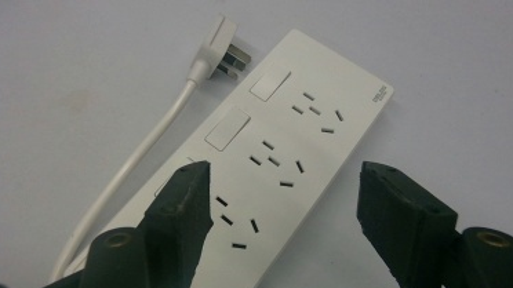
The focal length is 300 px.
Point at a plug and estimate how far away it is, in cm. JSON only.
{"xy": [219, 55], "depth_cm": 19.8}
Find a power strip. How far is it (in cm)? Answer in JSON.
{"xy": [276, 138], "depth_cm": 18.4}
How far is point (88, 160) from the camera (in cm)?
20.3
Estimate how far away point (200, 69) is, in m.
0.20
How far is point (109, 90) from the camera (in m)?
0.22
